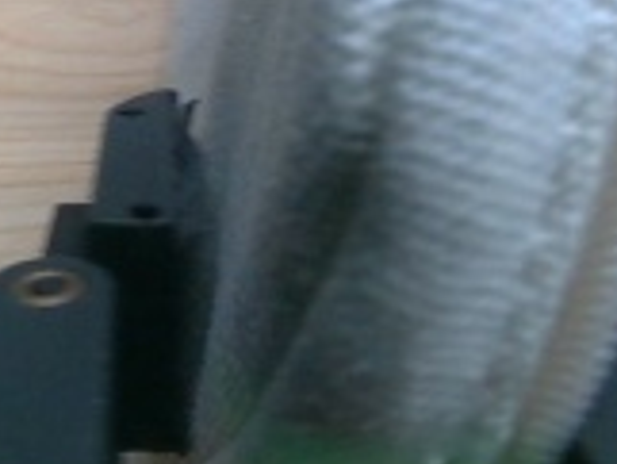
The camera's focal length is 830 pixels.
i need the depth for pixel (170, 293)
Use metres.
I'd estimate 0.083 metres.
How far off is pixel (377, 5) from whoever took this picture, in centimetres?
It's roughly 5.5 centimetres from the lens.
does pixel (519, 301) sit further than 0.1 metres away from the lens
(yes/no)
No
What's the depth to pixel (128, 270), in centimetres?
Approximately 8.3 centimetres.
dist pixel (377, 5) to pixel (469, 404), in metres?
approx 0.030 metres
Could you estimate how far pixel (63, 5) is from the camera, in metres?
Close to 0.174 metres.
